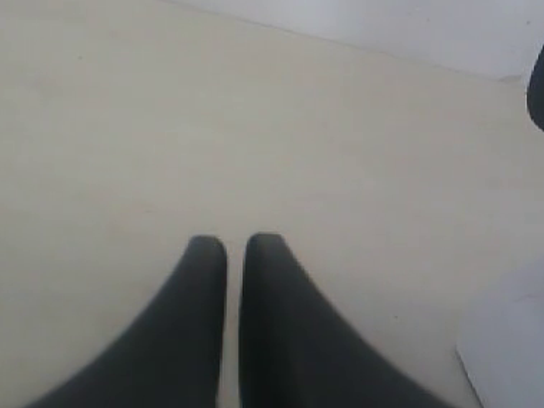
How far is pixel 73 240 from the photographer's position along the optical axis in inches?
14.77

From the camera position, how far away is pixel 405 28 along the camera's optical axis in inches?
26.43

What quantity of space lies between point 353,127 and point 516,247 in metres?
0.147

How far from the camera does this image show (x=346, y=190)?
483 mm

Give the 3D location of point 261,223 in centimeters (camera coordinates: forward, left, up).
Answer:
(43.0, 0.6, -1.2)

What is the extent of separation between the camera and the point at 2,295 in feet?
1.102

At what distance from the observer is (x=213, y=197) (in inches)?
17.15

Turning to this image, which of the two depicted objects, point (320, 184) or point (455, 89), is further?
point (455, 89)

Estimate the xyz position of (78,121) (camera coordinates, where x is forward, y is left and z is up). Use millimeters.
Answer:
(456, 127, 54)

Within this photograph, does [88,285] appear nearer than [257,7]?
Yes

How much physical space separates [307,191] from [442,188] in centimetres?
11.2

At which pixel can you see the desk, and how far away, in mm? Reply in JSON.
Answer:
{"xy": [5, 98], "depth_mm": 453}

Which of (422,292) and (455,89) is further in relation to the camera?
(455,89)

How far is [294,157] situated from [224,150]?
0.052 meters

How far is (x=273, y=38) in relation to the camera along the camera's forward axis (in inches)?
25.22

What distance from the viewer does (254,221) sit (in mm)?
429

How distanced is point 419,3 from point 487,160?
17.6cm

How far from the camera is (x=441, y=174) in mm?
536
